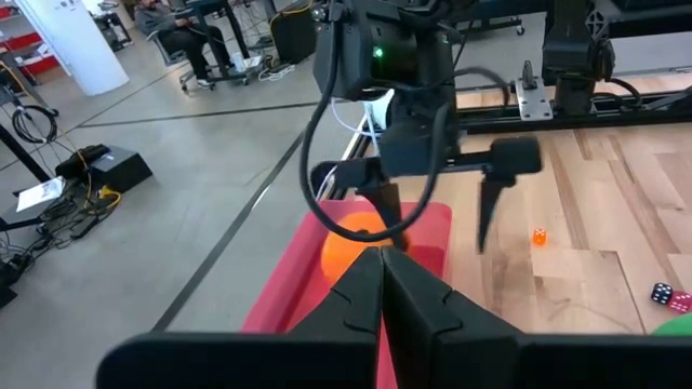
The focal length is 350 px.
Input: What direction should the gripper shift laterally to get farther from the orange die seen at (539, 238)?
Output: left
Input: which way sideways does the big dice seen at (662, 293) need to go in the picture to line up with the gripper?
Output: left
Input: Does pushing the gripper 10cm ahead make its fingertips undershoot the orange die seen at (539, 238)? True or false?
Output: true
